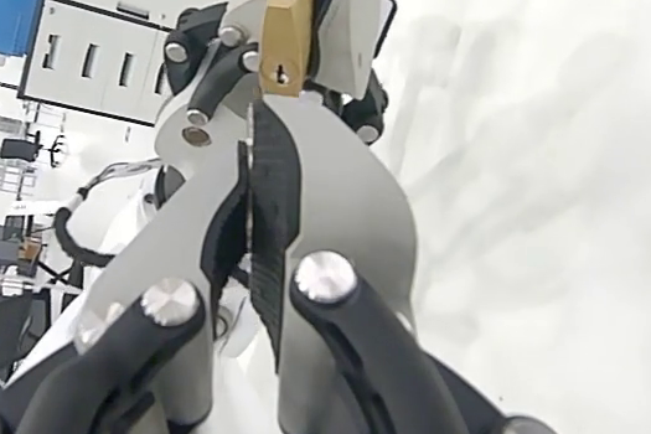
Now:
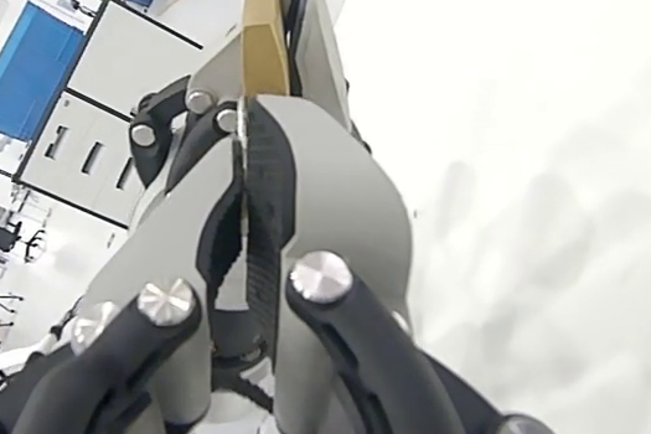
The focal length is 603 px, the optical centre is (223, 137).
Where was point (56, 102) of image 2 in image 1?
[41, 11]
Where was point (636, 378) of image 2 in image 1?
[557, 216]
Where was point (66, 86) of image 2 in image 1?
out of view
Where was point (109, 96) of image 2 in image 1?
out of view
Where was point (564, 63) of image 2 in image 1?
out of view
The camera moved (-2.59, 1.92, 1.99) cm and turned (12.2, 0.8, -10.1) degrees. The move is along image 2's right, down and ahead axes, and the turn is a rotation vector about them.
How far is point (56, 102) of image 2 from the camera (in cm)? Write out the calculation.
In image 1: (41, 11)
Lens distortion: small
Without the rotation = (41, 11) rotated by (-12.2, -0.8, 10.1) degrees = (50, 110)
Disparity in y = 110 - 102 = 8 px, too small to triangulate
Estimated depth ≈ 175.1 cm
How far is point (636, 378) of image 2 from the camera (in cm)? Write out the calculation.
In image 1: (557, 216)
Lens distortion: too large to triangulate
Estimated depth ≈ 20.5 cm
